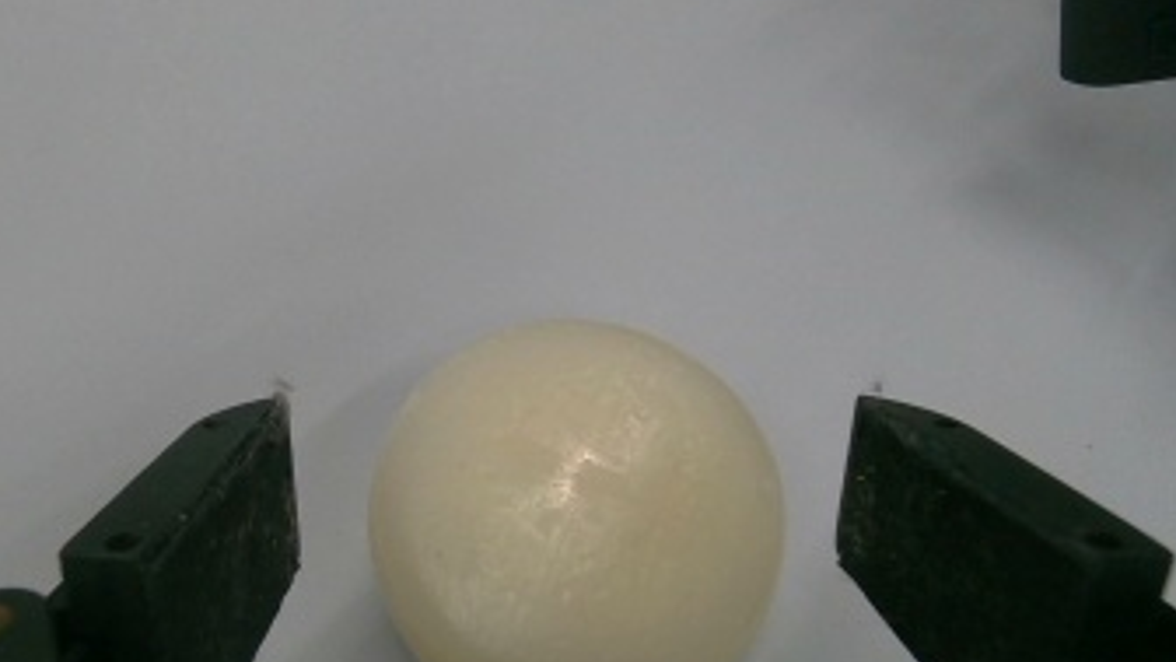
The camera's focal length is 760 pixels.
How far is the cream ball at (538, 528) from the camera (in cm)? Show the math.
Actual size ~ 6.3 cm
Edges: (369, 528), (782, 528)
Apparent size = 782 - 369 = 413 px
Distance = focal length * actual size / apparent size = 760 * 6.3 / 413 = 11.6 cm
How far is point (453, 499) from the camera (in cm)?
11.4
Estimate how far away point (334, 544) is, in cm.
14.5
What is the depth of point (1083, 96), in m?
0.214
